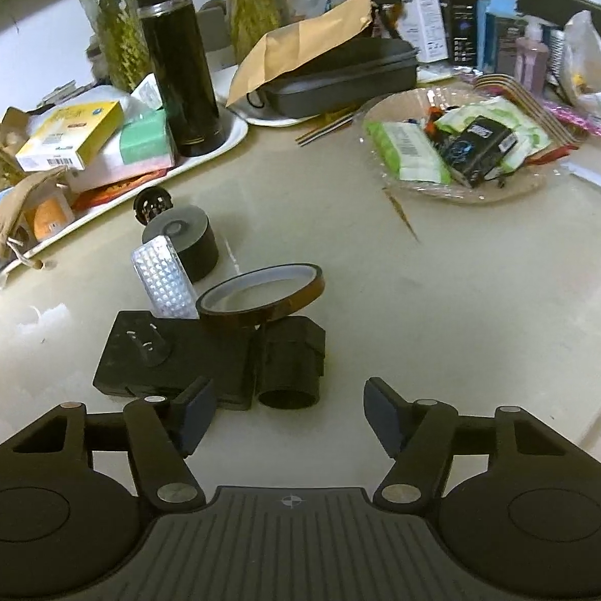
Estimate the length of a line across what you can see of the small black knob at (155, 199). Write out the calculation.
Physical size ≈ 3.9 cm
Edge pixels: (135, 214), (168, 191)
Size in pixels = sqrt((168 - 135)^2 + (214 - 191)^2) = 40 px
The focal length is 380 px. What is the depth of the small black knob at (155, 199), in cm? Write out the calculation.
Depth = focal length * physical size / size in pixels = 380 * 3.9 / 40 = 37.0 cm
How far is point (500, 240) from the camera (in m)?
0.297
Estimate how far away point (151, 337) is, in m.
0.237
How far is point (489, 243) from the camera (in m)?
0.296
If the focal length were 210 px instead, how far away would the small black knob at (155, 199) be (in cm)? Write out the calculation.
Depth = focal length * physical size / size in pixels = 210 * 3.9 / 40 = 20.5 cm
